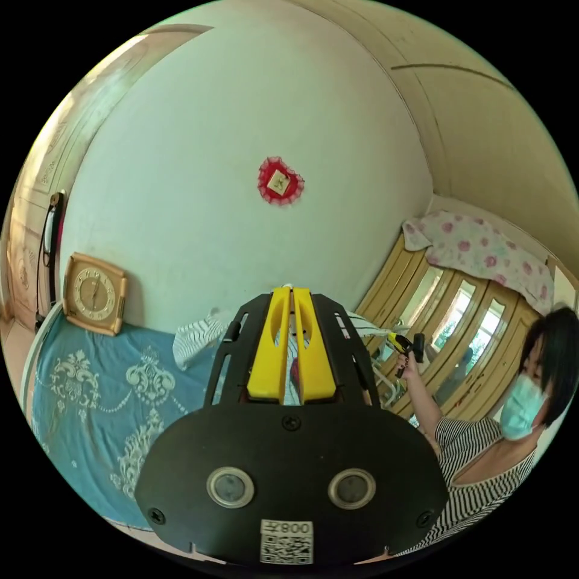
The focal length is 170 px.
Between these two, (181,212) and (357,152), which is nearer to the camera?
(181,212)

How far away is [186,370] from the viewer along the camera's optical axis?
800 mm

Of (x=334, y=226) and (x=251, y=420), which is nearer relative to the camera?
(x=251, y=420)

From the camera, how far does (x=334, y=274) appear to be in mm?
1532

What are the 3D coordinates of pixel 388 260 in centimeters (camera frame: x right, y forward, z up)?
(119.1, 188.1, 43.1)

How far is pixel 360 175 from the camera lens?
1.083m

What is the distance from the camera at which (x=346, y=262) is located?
1.536 m

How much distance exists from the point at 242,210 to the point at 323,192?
1.868 feet

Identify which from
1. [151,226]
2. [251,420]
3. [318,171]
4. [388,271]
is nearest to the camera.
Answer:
[251,420]

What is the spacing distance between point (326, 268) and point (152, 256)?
126.0 cm

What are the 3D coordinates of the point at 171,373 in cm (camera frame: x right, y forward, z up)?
(-65.3, 72.4, -42.1)

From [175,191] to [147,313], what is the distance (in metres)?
0.718

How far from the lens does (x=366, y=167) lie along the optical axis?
1.068m

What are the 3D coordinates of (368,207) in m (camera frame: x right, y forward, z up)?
(0.685, 1.316, 0.787)

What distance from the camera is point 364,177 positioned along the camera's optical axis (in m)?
1.113

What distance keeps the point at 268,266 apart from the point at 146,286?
0.769m

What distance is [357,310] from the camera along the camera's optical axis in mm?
2063

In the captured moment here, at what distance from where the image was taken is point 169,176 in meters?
0.558

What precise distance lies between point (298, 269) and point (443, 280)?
1.592 m

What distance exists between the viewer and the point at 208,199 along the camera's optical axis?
28.46 inches

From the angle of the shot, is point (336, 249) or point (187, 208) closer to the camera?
point (187, 208)

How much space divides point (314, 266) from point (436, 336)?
4.964 feet

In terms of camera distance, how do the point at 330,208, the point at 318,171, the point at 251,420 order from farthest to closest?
1. the point at 330,208
2. the point at 318,171
3. the point at 251,420
